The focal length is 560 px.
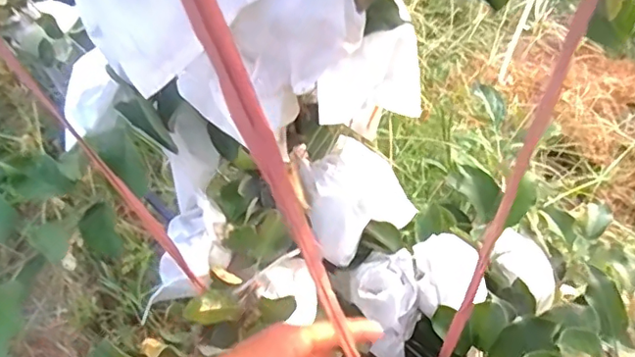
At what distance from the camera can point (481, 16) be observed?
22.40 inches

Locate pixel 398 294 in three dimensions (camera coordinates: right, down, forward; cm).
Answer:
(8.3, 12.0, 58.1)

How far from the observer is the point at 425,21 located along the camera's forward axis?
1.863 feet

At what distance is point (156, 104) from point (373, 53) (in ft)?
0.669

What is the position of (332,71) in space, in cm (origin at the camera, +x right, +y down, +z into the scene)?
(1.1, -7.5, 39.2)

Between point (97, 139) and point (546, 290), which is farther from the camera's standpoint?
point (546, 290)

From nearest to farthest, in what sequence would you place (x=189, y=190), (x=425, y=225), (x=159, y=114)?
(x=159, y=114), (x=189, y=190), (x=425, y=225)

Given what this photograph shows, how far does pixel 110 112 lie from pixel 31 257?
18.1cm

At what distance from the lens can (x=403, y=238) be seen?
61.3cm

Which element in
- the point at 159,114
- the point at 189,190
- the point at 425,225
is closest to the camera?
the point at 159,114

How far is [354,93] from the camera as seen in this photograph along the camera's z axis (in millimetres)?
405

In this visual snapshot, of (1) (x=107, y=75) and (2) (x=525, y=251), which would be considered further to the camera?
(2) (x=525, y=251)

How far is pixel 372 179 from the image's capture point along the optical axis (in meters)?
0.577

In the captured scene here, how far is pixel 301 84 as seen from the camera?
15.40 inches

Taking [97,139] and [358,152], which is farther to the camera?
[358,152]

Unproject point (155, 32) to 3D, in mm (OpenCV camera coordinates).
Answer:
(-87, -78, 300)

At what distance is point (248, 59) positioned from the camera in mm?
380

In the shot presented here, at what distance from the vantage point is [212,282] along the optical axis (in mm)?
527

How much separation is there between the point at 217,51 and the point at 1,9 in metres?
0.983

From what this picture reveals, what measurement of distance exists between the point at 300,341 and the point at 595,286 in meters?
0.247

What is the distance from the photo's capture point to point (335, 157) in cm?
56.1

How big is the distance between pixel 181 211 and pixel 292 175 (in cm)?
11.5

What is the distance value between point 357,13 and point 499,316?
339 millimetres
